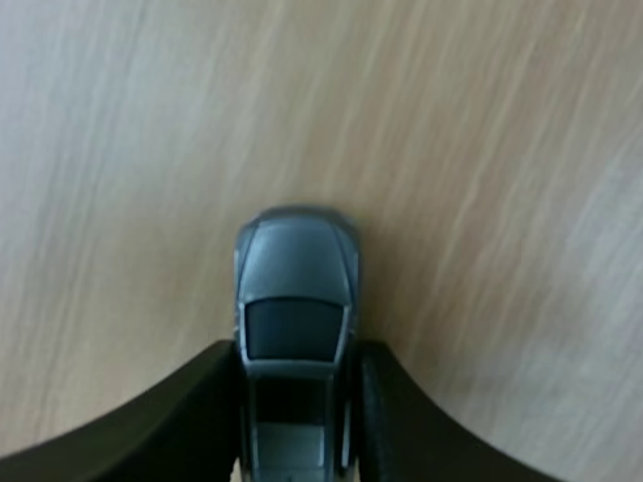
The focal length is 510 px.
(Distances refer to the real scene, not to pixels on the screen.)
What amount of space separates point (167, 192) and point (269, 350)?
0.043m

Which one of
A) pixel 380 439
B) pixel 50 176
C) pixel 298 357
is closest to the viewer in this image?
pixel 380 439

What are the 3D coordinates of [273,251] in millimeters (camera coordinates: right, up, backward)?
(-9, -2, -97)

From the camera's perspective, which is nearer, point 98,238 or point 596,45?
point 596,45

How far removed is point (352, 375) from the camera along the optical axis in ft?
0.340

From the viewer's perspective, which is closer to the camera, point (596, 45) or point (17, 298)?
point (596, 45)

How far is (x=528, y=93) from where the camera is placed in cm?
9.5

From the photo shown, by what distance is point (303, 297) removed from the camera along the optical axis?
0.096 metres

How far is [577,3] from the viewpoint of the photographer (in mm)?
90

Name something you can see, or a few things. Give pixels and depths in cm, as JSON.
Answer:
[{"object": "little grey car", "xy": [296, 355], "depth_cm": 9.8}]

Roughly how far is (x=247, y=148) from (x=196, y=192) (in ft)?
0.050

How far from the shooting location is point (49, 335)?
5.04 inches

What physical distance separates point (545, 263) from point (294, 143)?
5.8 cm

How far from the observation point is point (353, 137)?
0.103 metres

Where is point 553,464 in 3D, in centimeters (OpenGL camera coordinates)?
(5.3, -5.1, -11.3)

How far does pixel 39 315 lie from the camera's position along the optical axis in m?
0.127

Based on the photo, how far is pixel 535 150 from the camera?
3.84 inches

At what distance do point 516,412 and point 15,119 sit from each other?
0.130 m
